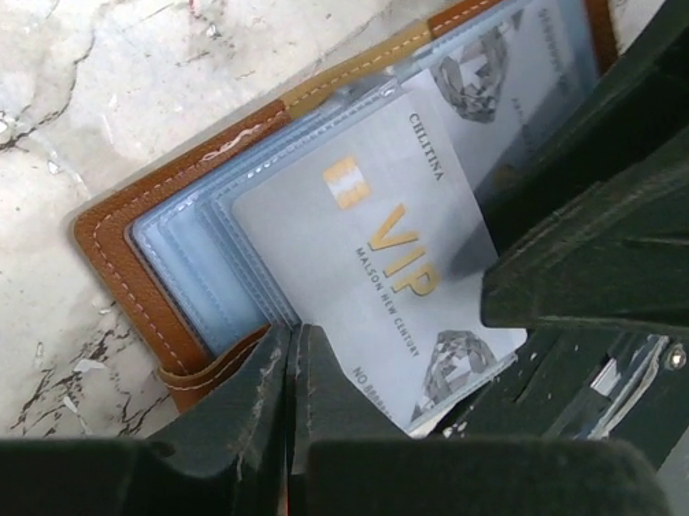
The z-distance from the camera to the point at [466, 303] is one hundred sixty-five millimetres.
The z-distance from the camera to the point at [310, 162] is one hundred forty-two millimetres.
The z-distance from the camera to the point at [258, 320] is one hundred forty-eight millimetres.
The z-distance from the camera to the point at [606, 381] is two hundred fifty-two millimetres.
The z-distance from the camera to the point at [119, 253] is one hundred thirty-two millimetres.
